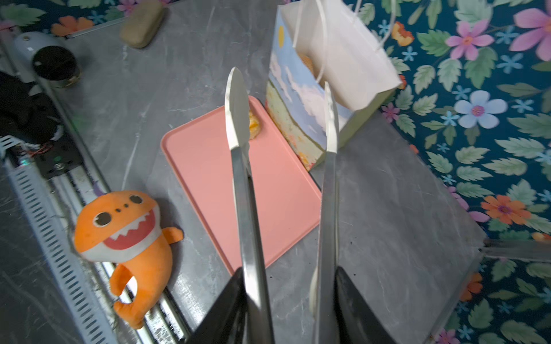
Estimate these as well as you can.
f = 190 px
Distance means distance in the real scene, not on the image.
The straight-line distance between the point at (60,215) and the point at (97,77) is 13 inches.
The straight-line distance between the point at (495,63) and the point at (170,239) is 29 inches.
Between the point at (96,69) and the point at (427,200), the distance is 38 inches.
Out of the point at (170,239) and the point at (427,200), closest to the camera is the point at (170,239).
Looking through the camera, the point at (97,77) is about 20 inches away.
The depth of the point at (60,215) is 15 inches.
The z-distance from the camera to the point at (96,69) is 20 inches.
The depth of the point at (495,63) is 15 inches.
